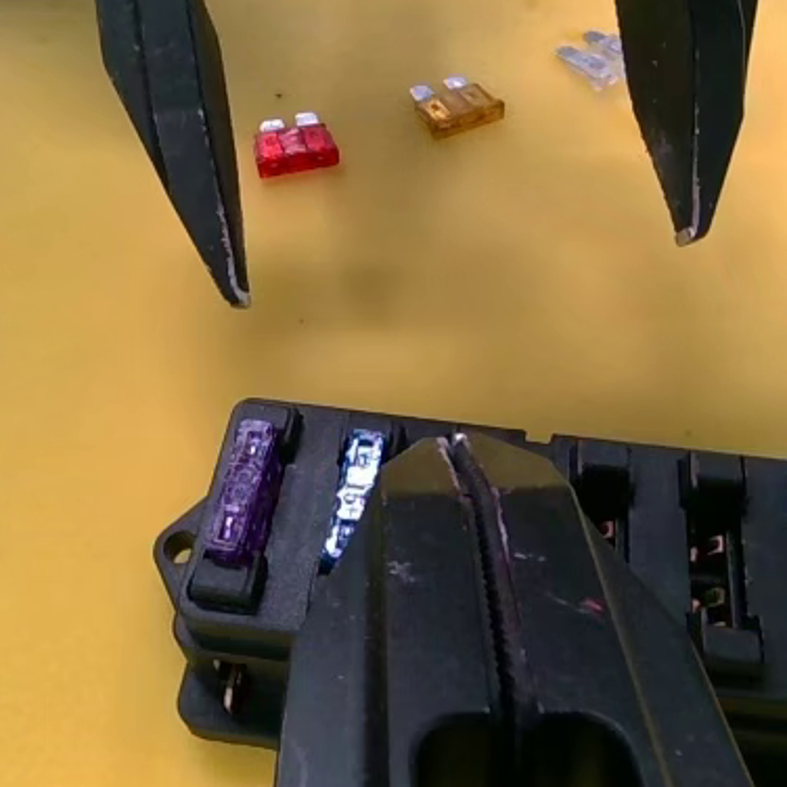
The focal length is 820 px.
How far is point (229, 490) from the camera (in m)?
0.116
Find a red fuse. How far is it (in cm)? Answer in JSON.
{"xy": [285, 149], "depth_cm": 18.7}
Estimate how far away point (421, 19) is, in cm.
22.0
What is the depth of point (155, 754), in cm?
12.3
